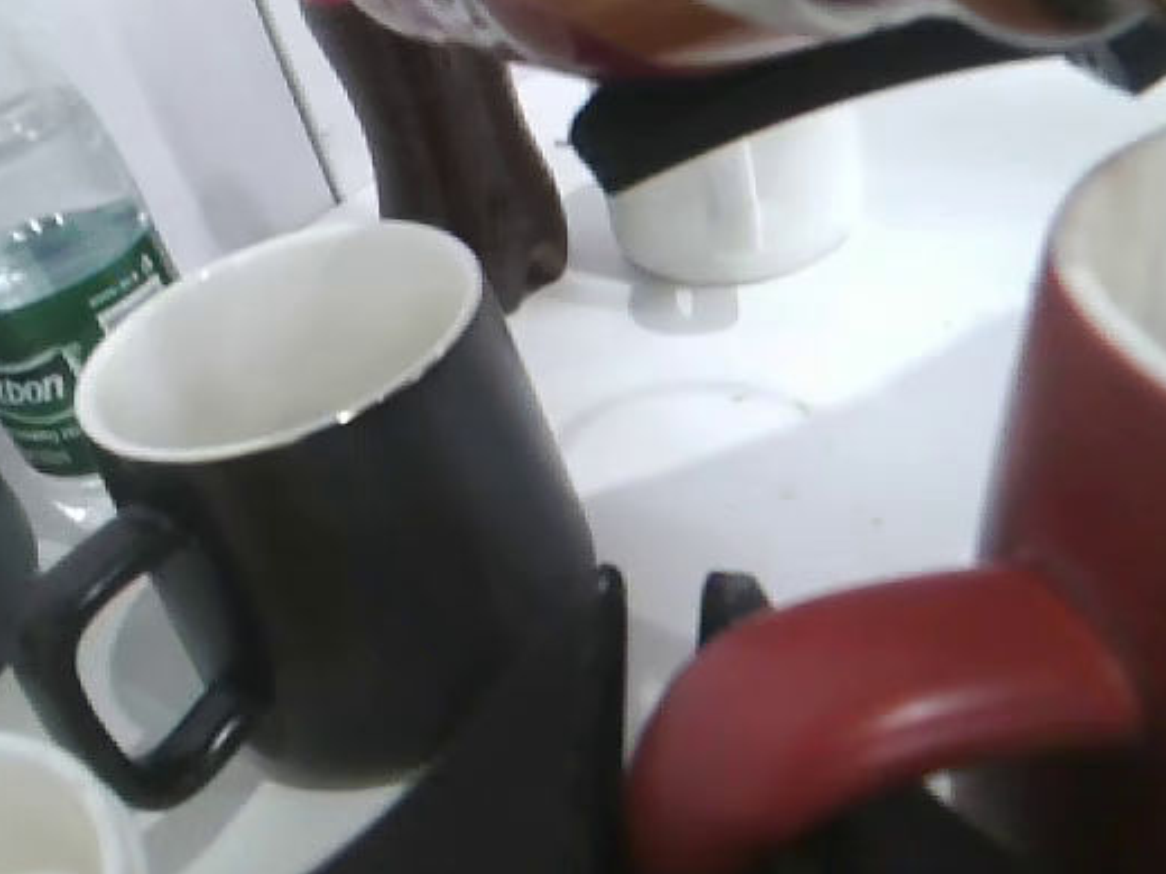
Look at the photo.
camera-nearest of the black mug at (353, 525) and the cup at (1135, 673): cup
the black mug at (353, 525) grip opening (centimetres): 9.3
distance from camera to the bottle at (463, 169) (centimetres): 30.1
real distance the handle at (826, 704) to the cup at (1135, 673) (centimetres): 2.0
